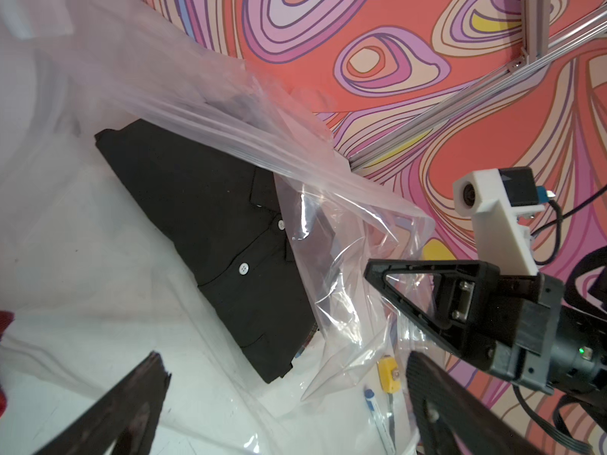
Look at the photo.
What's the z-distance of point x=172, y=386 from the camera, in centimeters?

Roughly 23.1 cm.

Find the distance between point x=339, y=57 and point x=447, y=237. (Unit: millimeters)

They're about 454 mm apart.

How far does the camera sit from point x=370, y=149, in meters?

Roughly 0.787 m from the viewpoint.

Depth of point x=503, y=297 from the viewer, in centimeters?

It's roughly 18.3 cm from the lens.

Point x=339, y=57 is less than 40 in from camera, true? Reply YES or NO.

YES

